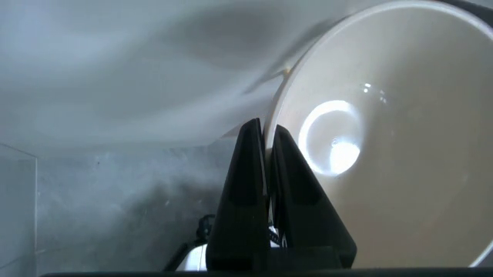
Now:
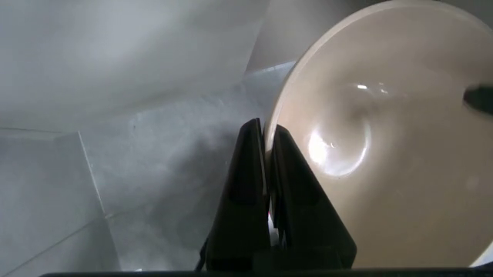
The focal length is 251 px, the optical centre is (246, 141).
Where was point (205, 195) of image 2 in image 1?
[151, 241]
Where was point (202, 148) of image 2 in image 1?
[159, 193]
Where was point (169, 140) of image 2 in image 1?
[129, 182]
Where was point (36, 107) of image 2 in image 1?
[50, 134]
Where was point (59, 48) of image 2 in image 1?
[128, 107]
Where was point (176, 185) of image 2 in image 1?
[125, 226]
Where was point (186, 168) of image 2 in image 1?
[139, 212]
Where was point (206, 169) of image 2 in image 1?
[159, 215]
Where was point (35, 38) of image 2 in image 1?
[123, 101]
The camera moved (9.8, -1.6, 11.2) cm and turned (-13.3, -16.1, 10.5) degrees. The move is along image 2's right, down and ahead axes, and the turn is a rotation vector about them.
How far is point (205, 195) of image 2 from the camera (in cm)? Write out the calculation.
Same point in image 1: (151, 241)
Lens distortion: small
Without the rotation = (151, 241) rotated by (13.3, 16.1, -10.5) degrees = (241, 182)
Disparity in x = 241 - 205 = 36 px
Pixels from centre = 241 - 246 = -5 px
Depth = (focal length × move right - pixels from centre × move ahead) / disparity = (251 × 9.8 - (-5) × 11.2) / 36 = (2459.8 - (-56)) / 36 = 2515.8 / 36 = 69.9 cm
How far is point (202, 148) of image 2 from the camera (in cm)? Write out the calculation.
Same point in image 1: (159, 193)
Lens distortion: small
Without the rotation = (159, 193) rotated by (13.3, 16.1, -10.5) degrees = (239, 140)
Disparity in x = 239 - 202 = 37 px
Pixels from centre = 239 - 246 = -7 px
Depth = (focal length × move right - pixels from centre × move ahead) / disparity = (251 × 9.8 - (-7) × 11.2) / 37 = (2459.8 - (-78.4)) / 37 = 2538.2 / 37 = 68.6 cm
